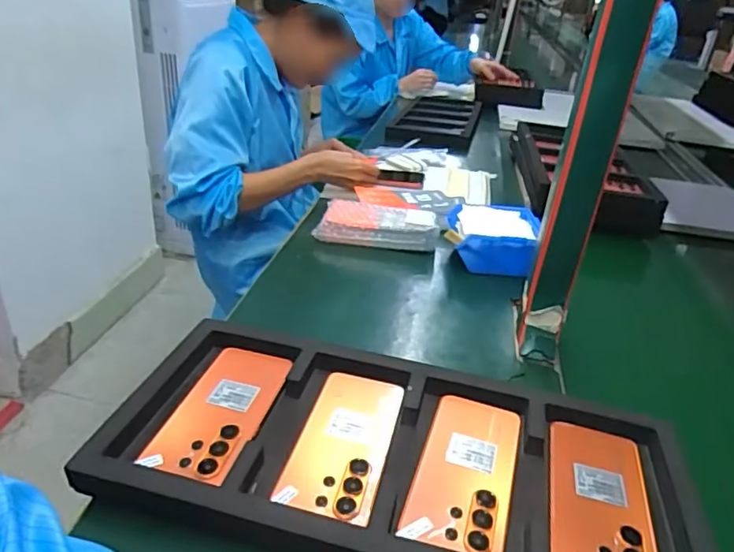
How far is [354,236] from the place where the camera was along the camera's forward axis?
85.7 centimetres

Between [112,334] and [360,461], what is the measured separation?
1.592m

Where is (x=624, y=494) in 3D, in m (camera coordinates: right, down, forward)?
(0.210, 0.178, 0.457)

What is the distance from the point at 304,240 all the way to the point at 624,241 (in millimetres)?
594

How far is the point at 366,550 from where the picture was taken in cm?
38.6

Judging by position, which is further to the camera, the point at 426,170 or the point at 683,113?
the point at 683,113

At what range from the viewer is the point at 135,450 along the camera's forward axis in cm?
45.9

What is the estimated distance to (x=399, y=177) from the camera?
3.761 ft

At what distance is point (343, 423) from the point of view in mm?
502

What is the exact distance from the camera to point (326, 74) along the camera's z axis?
1.068 metres

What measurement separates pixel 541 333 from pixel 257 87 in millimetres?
672

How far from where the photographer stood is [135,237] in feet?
6.548

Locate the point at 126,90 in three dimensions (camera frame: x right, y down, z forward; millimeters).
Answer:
(-815, -628, 1892)

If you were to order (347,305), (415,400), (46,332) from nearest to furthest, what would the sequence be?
1. (415,400)
2. (347,305)
3. (46,332)

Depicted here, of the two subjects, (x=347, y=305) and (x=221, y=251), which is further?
(x=221, y=251)

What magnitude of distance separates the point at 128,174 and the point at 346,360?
1654mm

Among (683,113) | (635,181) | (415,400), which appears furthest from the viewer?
(683,113)

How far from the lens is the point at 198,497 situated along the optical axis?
1.348 ft

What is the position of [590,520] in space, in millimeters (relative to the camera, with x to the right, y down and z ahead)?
(175, 191, 438)

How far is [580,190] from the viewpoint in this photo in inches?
23.59

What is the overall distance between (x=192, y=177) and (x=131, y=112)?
1216 millimetres

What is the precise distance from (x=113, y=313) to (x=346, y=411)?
156.4 centimetres

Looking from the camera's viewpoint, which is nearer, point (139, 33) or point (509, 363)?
point (509, 363)
